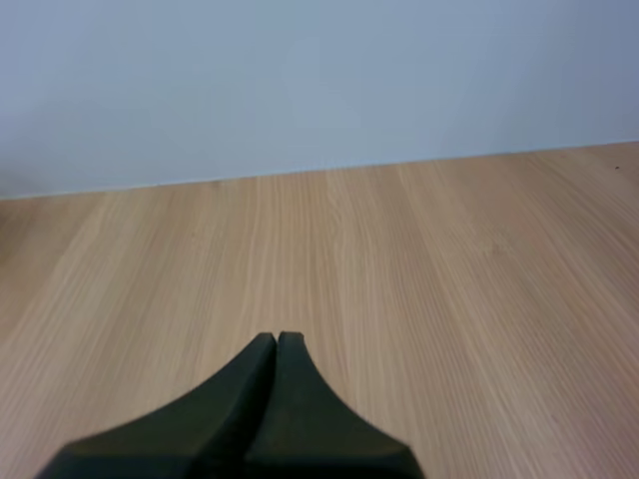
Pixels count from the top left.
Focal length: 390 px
| distance from camera to the spot at pixel (304, 137) (centimeters) | 43.9 |
| viewer distance to the spot at pixel (141, 389) (centimeters) | 26.4 |
| the spot at pixel (567, 18) depth estimate (centimeters) | 37.6 |
| the spot at pixel (289, 253) z-depth (centimeters) | 36.0 |
| distance the spot at pixel (205, 240) to the spot at pixel (567, 18) (centimeters) | 41.8 |
| the spot at pixel (280, 249) distance from viewpoint (centimeters) | 36.5 |
| the spot at pixel (205, 240) camera depth (centimeters) | 38.3 |
| measured depth of the spot at pixel (377, 67) (centimeters) | 39.4 |
